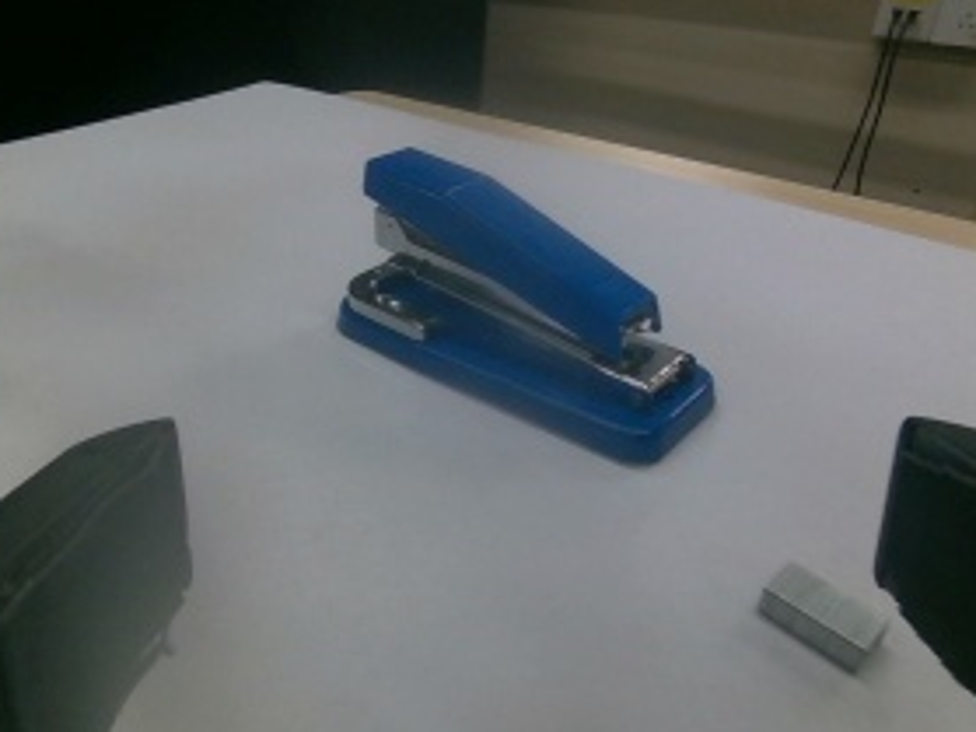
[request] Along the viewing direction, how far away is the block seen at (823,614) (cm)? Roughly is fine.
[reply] 17
